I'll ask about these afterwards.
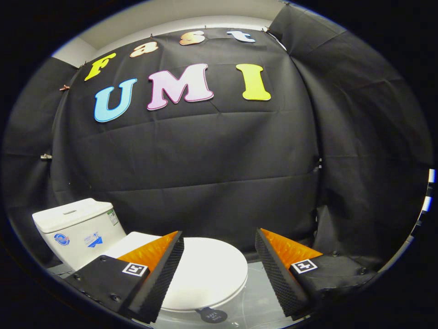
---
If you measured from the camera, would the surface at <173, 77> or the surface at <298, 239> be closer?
It looks like the surface at <173, 77> is nearer.

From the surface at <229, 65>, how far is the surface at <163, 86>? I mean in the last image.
About 43.9 cm.

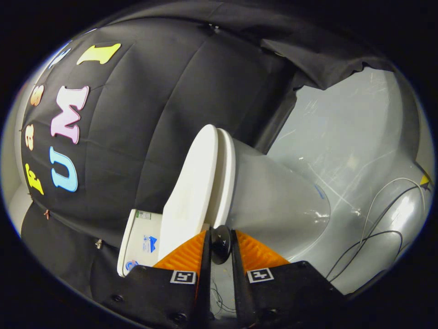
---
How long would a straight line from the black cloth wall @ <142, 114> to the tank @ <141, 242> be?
roughly 67.3 cm

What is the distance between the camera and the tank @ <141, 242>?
Approximately 43.6 cm.

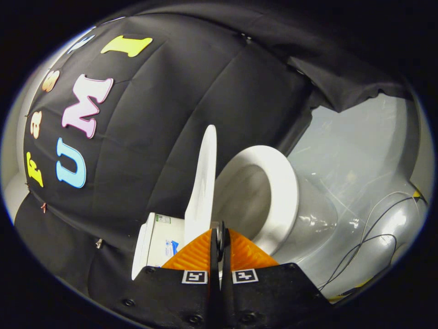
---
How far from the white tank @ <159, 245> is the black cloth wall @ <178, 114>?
The distance is about 67.7 cm.

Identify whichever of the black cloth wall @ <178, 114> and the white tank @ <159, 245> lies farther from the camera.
The black cloth wall is the more distant one.

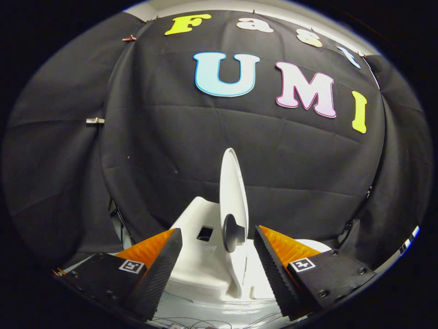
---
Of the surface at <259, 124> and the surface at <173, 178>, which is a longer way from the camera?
The surface at <173, 178> is farther.

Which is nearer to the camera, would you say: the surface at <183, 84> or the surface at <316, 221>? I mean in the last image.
The surface at <183, 84> is nearer.

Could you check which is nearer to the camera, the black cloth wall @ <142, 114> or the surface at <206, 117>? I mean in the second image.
It's the black cloth wall @ <142, 114>.

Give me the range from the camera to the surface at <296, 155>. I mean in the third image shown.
107.0 cm.

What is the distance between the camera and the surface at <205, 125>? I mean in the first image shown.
It's about 73.5 cm away.

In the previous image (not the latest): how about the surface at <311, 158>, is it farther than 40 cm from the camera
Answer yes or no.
Yes

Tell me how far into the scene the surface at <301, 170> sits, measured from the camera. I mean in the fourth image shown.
The surface at <301, 170> sits about 71.8 cm away.

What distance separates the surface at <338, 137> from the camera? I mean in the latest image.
Roughly 63.6 cm from the viewpoint.

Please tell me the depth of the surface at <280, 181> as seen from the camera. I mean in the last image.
About 74.5 cm from the camera.

